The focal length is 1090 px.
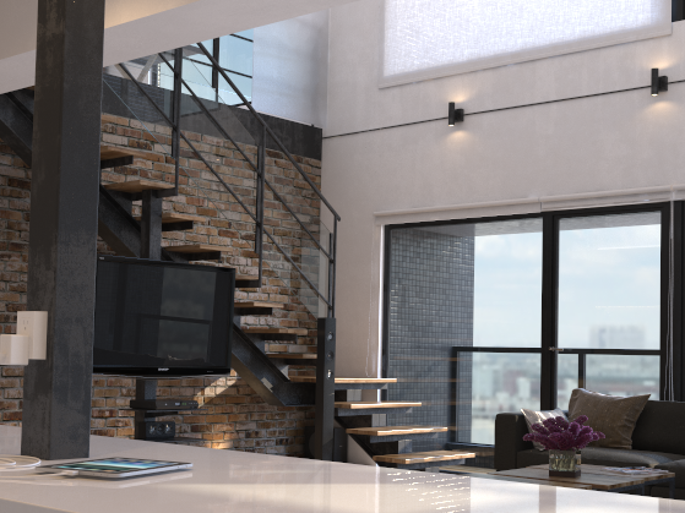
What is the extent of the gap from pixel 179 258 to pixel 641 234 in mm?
3299

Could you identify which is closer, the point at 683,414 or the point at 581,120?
the point at 683,414

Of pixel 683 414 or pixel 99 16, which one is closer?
pixel 99 16

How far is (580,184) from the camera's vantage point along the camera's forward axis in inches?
316

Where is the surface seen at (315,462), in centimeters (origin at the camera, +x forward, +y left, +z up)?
(222, 6, -42)

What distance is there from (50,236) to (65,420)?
37 centimetres

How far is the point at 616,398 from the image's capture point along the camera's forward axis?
23.1ft

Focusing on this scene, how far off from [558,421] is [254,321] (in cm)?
408

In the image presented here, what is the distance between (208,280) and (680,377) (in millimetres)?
3292

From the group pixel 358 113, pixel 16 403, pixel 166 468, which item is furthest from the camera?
pixel 358 113

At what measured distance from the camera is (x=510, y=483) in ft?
6.35

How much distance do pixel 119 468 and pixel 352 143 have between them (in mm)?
7762

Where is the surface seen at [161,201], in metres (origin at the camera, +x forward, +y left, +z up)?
(7.31, 1.22, 0.37)

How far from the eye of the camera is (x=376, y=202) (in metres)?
9.30

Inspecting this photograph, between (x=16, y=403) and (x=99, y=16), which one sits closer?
(x=99, y=16)

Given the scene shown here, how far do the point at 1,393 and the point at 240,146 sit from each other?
2.35 m

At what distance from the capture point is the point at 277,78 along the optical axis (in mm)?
9292

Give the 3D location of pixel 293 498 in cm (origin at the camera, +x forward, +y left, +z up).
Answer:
(165, 8, -37)

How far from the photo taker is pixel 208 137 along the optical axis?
7.45 metres

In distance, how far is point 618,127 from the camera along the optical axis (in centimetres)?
787

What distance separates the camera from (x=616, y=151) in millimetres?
7863

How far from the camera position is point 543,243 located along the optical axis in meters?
8.25

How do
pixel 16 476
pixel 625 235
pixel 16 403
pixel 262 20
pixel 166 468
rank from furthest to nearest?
pixel 625 235
pixel 16 403
pixel 262 20
pixel 166 468
pixel 16 476
